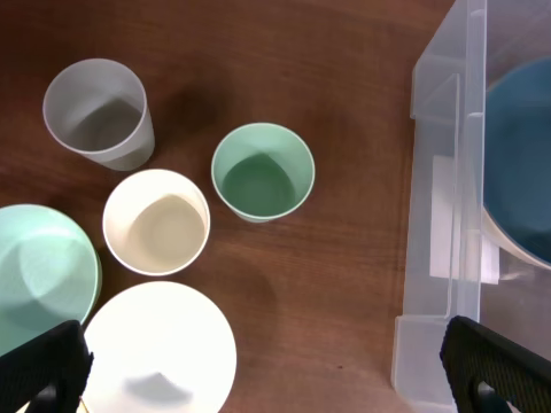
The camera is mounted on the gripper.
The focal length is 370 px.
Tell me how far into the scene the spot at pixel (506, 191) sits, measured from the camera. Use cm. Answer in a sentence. It's about 36.7cm away.
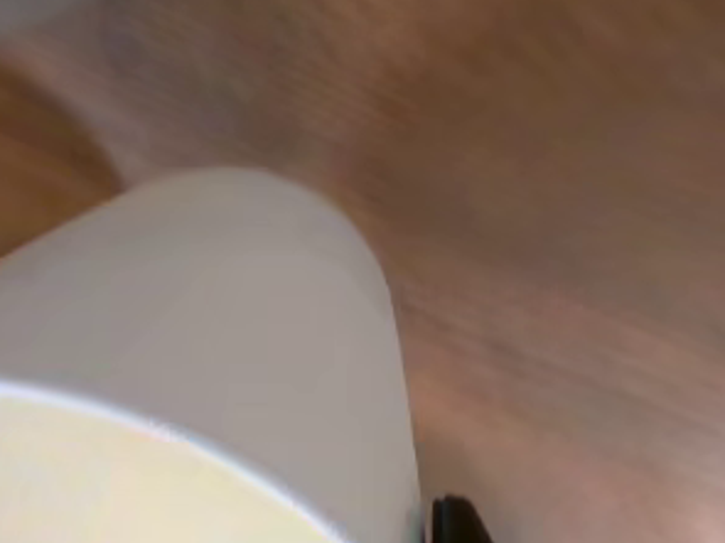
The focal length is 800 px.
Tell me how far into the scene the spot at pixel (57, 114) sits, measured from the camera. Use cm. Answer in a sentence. It's about 18.7cm away.
